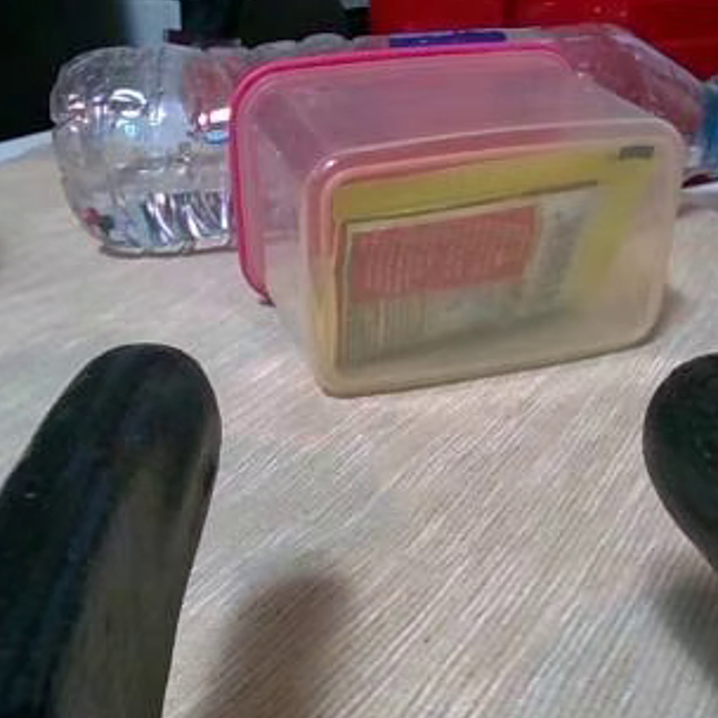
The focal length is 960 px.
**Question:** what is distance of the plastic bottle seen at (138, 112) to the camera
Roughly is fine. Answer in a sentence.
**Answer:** The estimated depth of the plastic bottle seen at (138, 112) from the camera is 11 inches.

